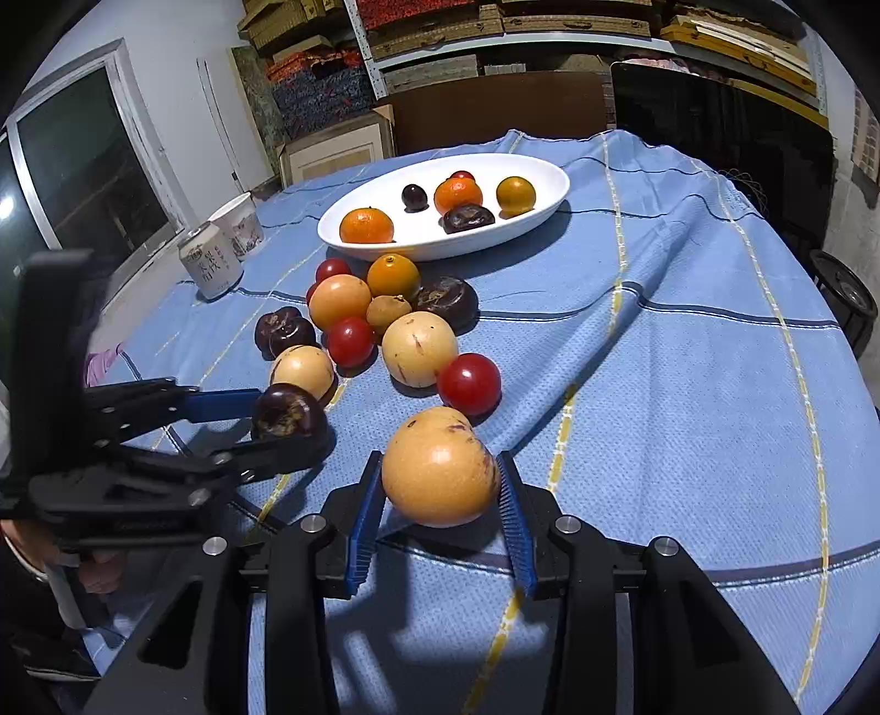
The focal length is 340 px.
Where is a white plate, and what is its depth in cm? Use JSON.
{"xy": [417, 242], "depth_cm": 22.4}
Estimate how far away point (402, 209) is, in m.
0.354
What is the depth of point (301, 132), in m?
1.284
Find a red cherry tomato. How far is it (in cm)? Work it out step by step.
Position in the image: (468, 385)
Endpoints: (444, 369), (499, 398)
Apparent size = √((499 − 444)² + (398 − 369)²) = 62 px
Actual size ≈ 2.9 cm
Depth = focal length × actual size ÷ apparent size = 340 × 2.9 ÷ 62 = 15.9 cm
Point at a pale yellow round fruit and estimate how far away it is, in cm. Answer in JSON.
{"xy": [441, 477], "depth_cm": 9.5}
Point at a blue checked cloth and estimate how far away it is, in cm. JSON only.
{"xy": [686, 393], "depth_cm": 14.4}
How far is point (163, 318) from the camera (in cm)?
37.6
